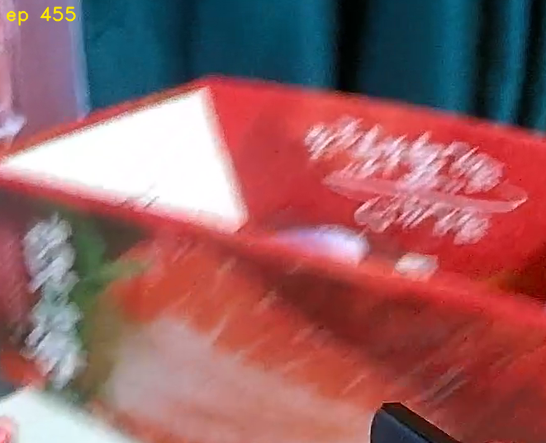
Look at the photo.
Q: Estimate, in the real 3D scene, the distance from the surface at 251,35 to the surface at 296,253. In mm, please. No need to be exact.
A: 352 mm
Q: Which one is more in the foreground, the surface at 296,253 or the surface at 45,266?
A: the surface at 296,253
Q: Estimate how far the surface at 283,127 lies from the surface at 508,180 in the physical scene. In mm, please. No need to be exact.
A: 160 mm
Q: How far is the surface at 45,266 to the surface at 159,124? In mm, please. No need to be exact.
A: 168 mm
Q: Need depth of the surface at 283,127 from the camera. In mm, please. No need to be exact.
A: 435 mm
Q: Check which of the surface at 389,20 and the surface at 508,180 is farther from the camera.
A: the surface at 389,20
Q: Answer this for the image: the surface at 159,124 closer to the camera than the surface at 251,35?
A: yep
